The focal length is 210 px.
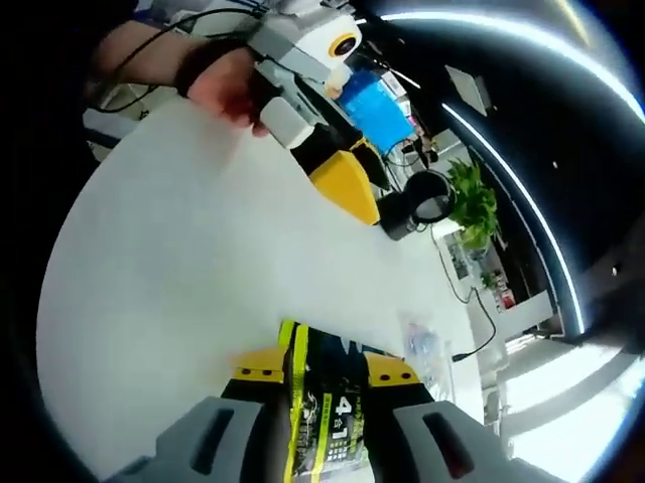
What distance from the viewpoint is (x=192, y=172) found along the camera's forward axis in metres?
0.122

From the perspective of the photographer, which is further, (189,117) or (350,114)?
(350,114)

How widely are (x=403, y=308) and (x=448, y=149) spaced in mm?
5649

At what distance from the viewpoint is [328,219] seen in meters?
0.231

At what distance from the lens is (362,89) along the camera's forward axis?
0.426 m

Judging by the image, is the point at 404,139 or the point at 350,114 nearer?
the point at 350,114

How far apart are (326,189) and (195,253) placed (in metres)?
0.087

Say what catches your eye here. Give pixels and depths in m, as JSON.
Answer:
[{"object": "white tabletop", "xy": [203, 262], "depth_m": 0.109}, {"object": "green potted plant", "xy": [474, 205], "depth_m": 0.641}]

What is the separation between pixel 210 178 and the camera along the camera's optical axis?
13.3 centimetres

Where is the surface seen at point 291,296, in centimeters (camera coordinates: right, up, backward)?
(-3.2, -3.5, -15.0)

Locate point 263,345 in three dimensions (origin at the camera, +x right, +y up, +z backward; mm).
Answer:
(-44, -60, -116)

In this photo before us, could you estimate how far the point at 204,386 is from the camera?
7.6cm

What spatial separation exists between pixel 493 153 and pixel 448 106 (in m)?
1.677

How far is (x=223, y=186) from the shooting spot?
14.1 centimetres

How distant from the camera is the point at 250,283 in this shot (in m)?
0.129

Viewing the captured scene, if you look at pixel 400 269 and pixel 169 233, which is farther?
pixel 400 269

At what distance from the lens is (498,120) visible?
7.854 ft

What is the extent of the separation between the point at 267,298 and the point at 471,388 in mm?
713
